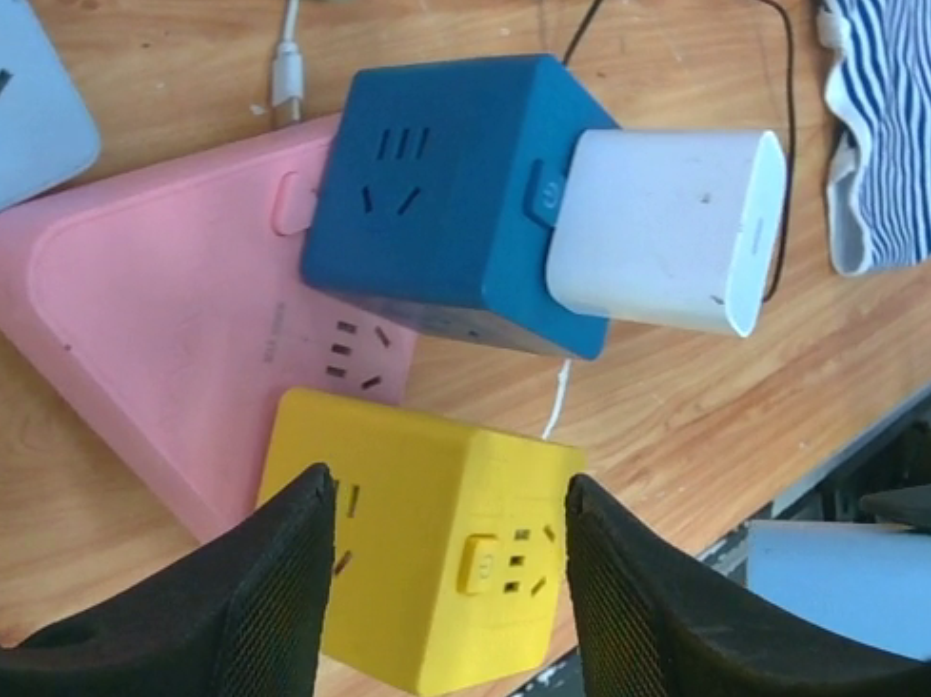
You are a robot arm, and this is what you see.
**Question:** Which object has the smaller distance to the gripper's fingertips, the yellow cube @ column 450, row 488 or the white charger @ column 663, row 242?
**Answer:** The yellow cube

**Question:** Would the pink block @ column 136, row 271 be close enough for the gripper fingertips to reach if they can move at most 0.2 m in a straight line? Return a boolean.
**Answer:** True

